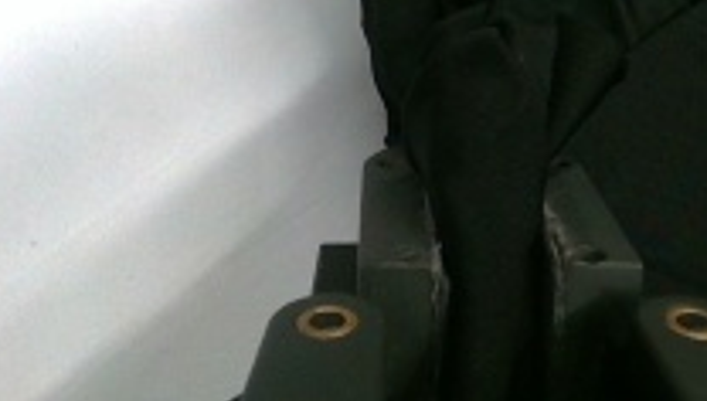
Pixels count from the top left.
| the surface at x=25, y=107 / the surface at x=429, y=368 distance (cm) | 8.8 |
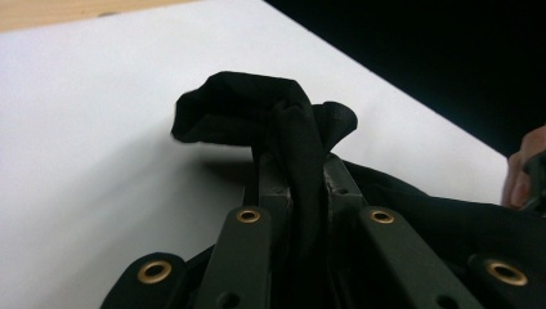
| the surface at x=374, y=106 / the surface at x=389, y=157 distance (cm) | 9.7 |
